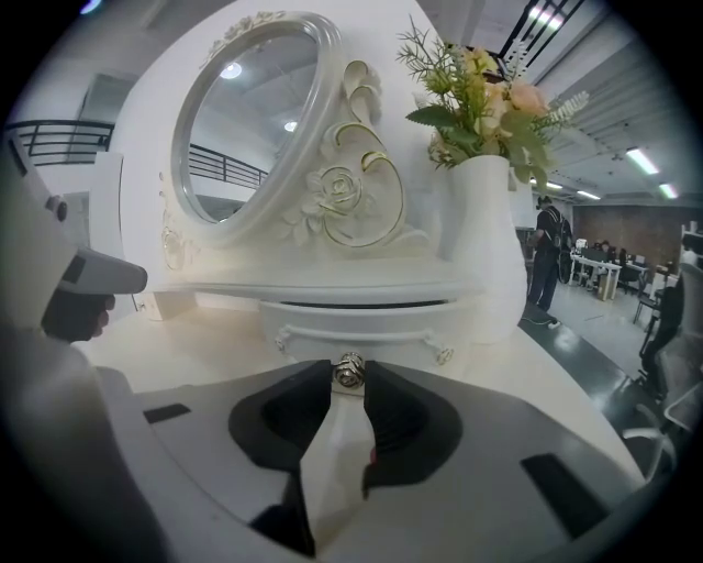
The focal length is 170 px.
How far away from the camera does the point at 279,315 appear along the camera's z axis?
124mm

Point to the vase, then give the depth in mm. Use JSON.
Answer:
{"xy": [483, 243], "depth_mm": 141}

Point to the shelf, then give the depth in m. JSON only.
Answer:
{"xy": [331, 291], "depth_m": 0.111}

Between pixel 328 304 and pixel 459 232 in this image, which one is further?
pixel 459 232

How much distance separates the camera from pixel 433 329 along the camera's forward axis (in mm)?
107

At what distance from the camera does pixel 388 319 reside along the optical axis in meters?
0.11

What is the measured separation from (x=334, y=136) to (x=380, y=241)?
163 millimetres

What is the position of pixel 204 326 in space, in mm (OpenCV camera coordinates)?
(-281, 90, 252)

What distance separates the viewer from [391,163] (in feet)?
0.60

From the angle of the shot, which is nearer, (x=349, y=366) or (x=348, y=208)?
(x=349, y=366)

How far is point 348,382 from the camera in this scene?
110mm

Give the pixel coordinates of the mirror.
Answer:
(247,122)

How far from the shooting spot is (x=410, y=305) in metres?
0.10

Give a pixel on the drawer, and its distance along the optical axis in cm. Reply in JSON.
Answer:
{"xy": [352, 324], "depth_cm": 11.1}

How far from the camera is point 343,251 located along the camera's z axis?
236 mm

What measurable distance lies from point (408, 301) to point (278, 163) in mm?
263

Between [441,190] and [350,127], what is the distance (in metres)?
0.16

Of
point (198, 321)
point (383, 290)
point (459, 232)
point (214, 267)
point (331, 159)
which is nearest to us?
point (383, 290)

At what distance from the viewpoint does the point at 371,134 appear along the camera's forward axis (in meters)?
0.18

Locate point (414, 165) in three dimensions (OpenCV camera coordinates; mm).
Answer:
(93, -166, 206)

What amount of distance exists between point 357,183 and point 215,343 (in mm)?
307
